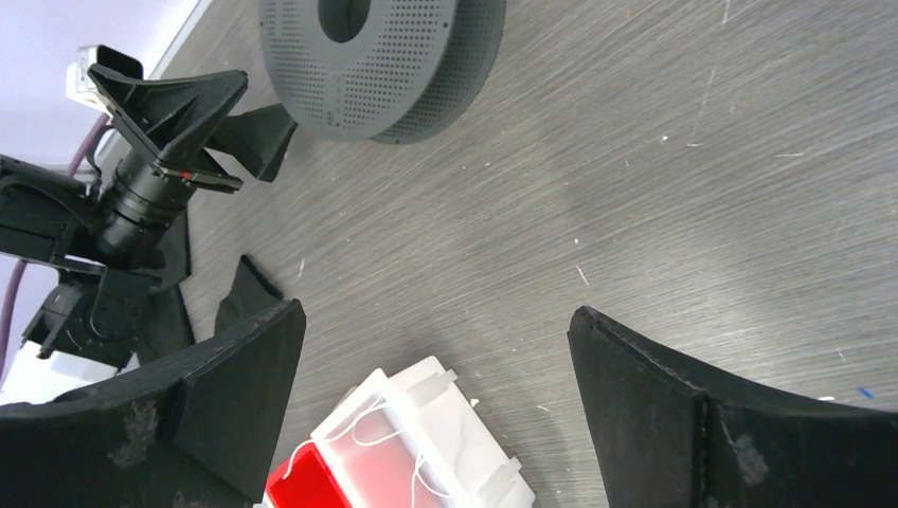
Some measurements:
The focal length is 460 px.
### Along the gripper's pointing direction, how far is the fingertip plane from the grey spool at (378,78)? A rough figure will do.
Roughly 22 cm

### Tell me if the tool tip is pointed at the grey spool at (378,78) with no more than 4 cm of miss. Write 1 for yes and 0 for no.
0

